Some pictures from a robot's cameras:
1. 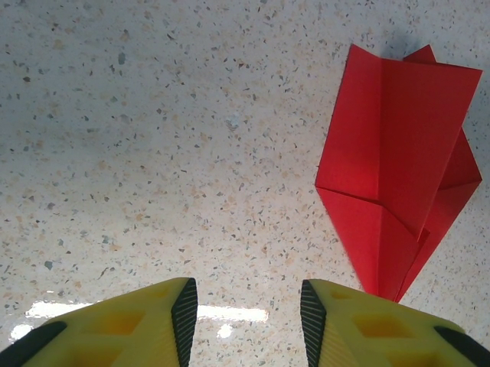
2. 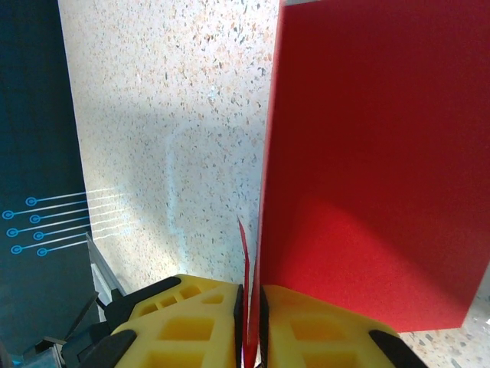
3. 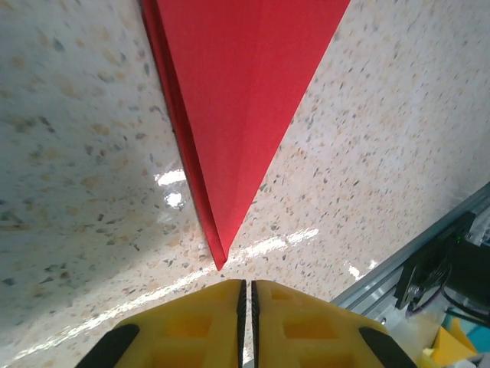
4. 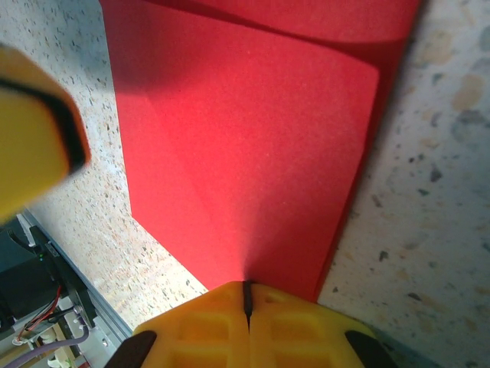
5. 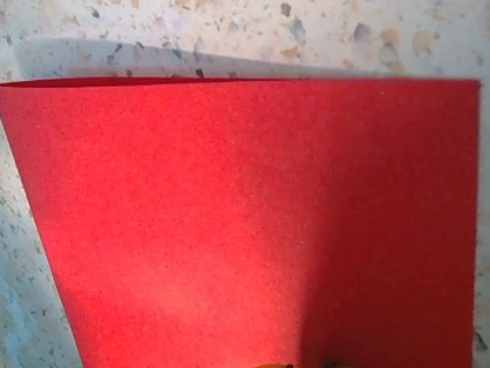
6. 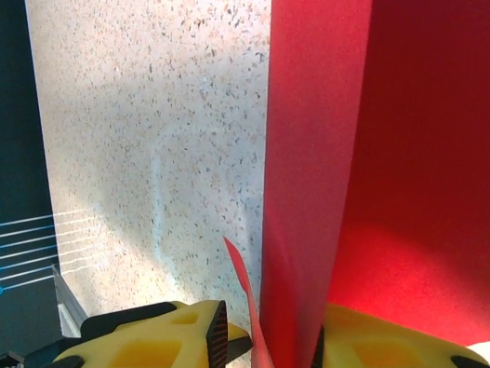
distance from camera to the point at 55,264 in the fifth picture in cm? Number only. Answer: 13.2
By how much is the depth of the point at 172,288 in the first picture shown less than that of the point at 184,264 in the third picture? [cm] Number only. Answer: 3.6
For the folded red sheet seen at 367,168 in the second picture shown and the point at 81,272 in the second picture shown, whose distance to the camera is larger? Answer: point at 81,272 in the second picture shown
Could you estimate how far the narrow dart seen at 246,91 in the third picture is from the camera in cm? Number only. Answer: 10.3
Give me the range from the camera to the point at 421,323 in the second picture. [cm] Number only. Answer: 9.9
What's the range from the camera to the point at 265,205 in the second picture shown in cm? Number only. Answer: 14.1
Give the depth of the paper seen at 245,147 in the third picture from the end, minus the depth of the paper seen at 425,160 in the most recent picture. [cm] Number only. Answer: -2.3
